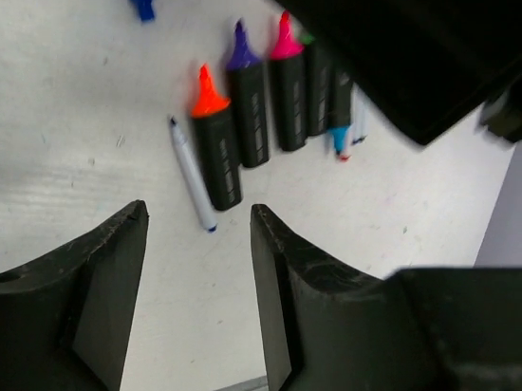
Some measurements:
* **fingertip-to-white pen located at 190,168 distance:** 99 mm
